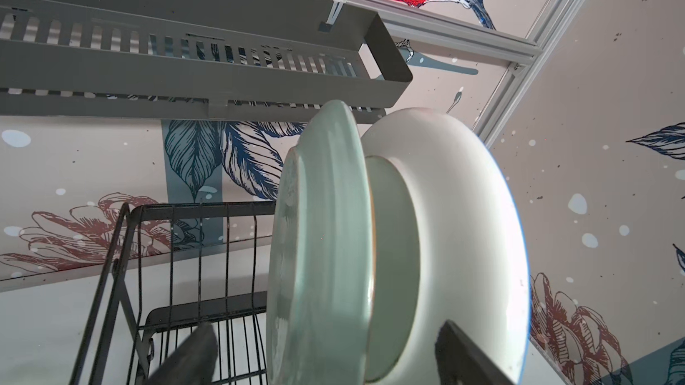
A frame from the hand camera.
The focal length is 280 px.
[INFO] the white plate at [467, 210] side relative to gripper (left/right): Right.
[INFO] the white plate at [467, 210] above/below tool axis (wrist cam): Up: 2.1 cm.
[INFO] three-part gripper move to the pale green plate at [316, 231]: Left: 0.2 cm, up: 1.4 cm, forward: 3.3 cm.
[INFO] the white plate at [467, 210] distance from viewpoint: 11.9 cm.
